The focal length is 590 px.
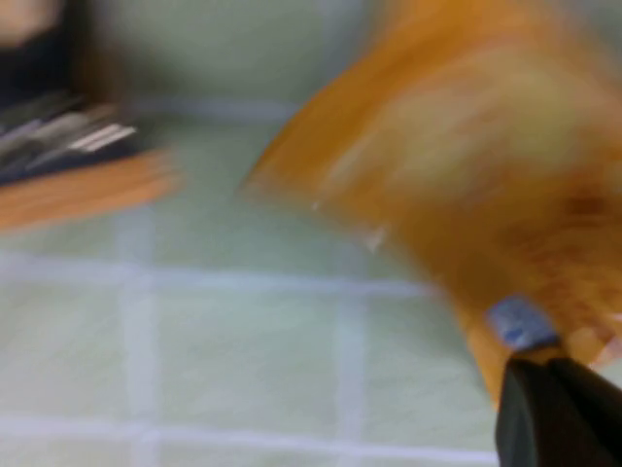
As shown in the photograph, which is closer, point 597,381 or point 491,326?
point 597,381

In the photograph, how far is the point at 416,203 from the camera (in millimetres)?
134

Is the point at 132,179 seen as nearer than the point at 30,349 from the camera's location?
Yes

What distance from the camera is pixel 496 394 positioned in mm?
136

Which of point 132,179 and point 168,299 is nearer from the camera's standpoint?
point 132,179

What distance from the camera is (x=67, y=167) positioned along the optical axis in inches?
4.47

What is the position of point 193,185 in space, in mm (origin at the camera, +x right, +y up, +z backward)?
(-27, 14, -137)

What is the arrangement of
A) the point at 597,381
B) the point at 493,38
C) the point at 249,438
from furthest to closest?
1. the point at 249,438
2. the point at 493,38
3. the point at 597,381

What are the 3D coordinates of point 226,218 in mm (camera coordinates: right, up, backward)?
(-19, 7, -138)

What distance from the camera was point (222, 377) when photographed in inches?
5.66

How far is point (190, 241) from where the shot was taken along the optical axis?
0.139 m

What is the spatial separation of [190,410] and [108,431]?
0.82 inches

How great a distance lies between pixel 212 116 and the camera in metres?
0.135

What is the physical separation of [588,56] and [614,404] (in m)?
0.076

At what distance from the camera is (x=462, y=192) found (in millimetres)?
132

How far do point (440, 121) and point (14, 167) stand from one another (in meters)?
0.087

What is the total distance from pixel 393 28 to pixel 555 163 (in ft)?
0.152

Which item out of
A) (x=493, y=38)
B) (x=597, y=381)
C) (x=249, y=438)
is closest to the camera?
(x=597, y=381)

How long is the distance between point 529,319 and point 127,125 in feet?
0.313

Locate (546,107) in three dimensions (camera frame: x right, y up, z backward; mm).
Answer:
(51, 30, -129)

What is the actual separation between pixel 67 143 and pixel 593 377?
106 mm

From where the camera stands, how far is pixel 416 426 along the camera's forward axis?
0.147m

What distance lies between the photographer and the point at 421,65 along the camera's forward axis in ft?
0.412
